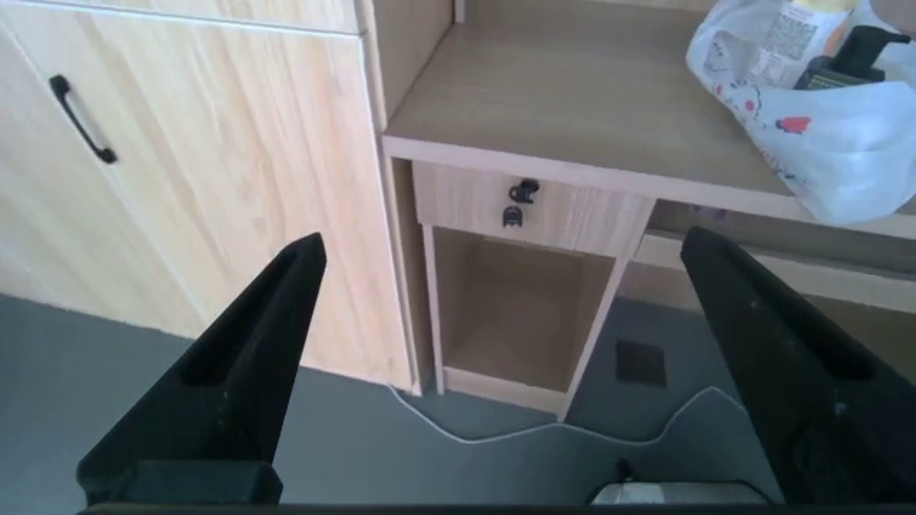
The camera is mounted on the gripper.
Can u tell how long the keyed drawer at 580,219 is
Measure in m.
0.278 m.
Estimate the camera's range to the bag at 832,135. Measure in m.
0.405 m.
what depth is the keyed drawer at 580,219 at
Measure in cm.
56.0 cm.
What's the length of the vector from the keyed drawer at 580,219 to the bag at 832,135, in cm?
24.6 cm.
